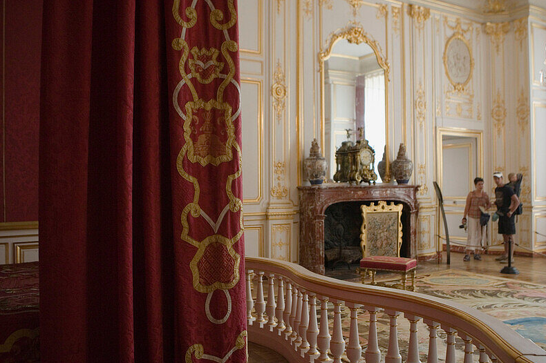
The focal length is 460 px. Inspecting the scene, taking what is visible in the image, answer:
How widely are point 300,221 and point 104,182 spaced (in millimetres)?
5090

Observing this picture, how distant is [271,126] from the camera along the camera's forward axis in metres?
6.40

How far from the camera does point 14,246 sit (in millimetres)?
4367

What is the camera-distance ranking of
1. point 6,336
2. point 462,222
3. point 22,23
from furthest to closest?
point 462,222
point 22,23
point 6,336

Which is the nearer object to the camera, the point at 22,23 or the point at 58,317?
the point at 58,317

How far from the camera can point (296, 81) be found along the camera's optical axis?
21.7 ft

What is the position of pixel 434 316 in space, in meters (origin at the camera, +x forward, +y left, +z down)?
(2.23, -0.80, 0.66)

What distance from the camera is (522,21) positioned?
322 inches

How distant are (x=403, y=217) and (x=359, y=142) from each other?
1.52 m

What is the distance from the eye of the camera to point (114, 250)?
158cm

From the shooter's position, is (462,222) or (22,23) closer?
(22,23)

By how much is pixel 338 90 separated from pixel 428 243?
3083 mm

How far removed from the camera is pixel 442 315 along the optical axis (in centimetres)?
218

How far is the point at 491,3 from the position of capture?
8.36m

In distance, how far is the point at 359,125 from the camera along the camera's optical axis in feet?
23.2

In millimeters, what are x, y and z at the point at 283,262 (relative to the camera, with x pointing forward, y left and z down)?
(3456, -83, 610)

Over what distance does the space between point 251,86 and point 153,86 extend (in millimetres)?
4853

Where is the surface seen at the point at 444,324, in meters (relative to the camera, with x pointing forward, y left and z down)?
(2.17, -0.82, 0.69)

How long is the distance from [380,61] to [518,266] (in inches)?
158

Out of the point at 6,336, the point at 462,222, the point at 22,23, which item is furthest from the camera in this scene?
the point at 462,222

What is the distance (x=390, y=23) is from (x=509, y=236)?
12.8ft

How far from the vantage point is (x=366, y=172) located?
22.4 feet

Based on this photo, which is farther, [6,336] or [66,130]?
[6,336]
